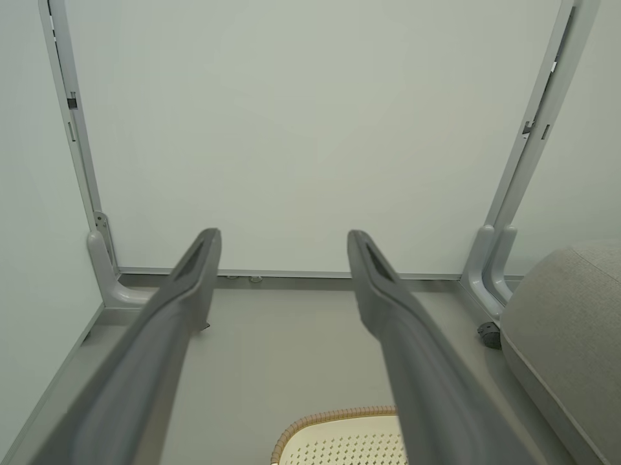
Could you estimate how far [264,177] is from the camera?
71.7 centimetres

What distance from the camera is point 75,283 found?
550mm

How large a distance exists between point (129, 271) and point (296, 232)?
0.447m

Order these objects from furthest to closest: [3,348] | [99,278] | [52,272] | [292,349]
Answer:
[292,349] > [99,278] > [52,272] > [3,348]

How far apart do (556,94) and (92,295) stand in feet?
3.591

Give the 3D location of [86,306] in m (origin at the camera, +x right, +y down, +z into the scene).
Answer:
(-0.450, 0.151, 0.592)

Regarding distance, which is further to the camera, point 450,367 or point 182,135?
point 182,135

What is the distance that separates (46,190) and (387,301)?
579mm

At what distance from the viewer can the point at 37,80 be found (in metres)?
0.409

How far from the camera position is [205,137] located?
2.144ft

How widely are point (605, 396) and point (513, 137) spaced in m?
0.536

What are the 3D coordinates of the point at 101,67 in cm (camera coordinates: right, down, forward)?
(-40.3, -32.2, 55.5)

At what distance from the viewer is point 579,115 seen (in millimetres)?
759

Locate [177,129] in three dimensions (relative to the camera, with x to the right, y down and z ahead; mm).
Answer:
(-279, -218, 636)

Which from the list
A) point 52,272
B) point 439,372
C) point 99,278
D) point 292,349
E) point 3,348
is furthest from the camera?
point 292,349

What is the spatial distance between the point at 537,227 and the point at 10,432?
1.180 meters

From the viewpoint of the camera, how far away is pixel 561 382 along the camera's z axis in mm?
556

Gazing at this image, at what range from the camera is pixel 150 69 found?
57.3 centimetres

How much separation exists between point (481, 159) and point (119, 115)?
812 mm

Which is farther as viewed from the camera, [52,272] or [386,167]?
[386,167]

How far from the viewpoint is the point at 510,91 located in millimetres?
708

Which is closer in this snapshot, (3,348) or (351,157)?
(3,348)

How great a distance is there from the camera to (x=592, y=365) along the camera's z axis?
1.671 ft
